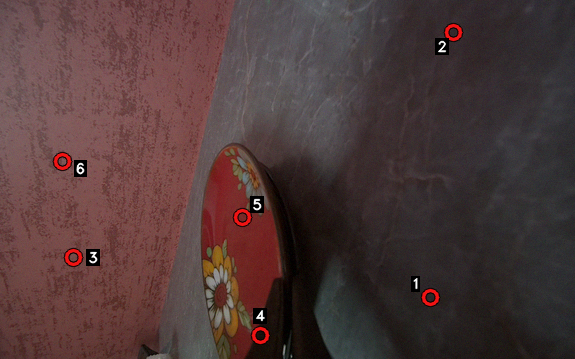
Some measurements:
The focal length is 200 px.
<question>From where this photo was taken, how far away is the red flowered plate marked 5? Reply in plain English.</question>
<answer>The range from the camera to the red flowered plate marked 5 is 159mm.</answer>
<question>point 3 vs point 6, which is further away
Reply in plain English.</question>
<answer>Between point 3 and point 6, the object deeper in the scene is point 3.</answer>
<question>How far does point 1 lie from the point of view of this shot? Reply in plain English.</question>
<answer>The depth of point 1 is 71mm.</answer>
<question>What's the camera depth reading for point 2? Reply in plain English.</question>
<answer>Point 2 is at a depth of 72mm.</answer>
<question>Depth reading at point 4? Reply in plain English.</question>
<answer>Point 4 sits 63mm from the camera.</answer>
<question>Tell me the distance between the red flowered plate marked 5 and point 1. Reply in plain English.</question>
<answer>The real-world distance between the red flowered plate marked 5 and point 1 is approximately 122mm.</answer>
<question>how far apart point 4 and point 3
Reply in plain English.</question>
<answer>The estimated distance from point 3 to point 4 is 562mm.</answer>
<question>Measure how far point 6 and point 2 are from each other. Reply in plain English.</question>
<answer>The real-world distance between point 6 and point 2 is approximately 477mm.</answer>
